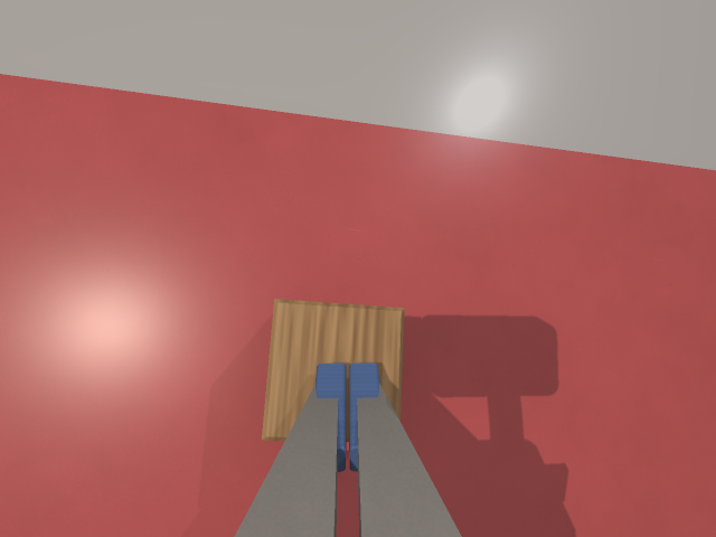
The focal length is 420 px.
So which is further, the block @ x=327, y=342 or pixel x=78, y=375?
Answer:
pixel x=78, y=375
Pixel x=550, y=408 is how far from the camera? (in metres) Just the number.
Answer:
0.204
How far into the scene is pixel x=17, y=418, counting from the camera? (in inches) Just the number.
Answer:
6.6
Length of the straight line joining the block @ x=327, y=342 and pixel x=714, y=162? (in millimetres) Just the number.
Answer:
258
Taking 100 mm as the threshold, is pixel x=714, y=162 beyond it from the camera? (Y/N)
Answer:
Y
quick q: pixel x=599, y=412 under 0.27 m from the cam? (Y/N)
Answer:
Y
